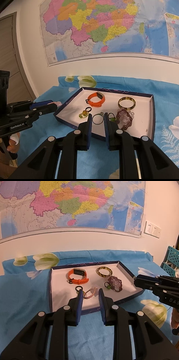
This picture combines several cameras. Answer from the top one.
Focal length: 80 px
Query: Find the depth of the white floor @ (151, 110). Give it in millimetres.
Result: 200 millimetres
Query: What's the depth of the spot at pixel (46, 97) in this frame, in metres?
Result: 0.445 metres
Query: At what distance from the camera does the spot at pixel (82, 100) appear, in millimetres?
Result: 343 millimetres
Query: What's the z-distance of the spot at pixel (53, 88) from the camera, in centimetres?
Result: 52.8 centimetres
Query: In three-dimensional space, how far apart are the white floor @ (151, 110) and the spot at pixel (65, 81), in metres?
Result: 0.527 metres
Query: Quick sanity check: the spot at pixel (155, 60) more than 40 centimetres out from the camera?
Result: no
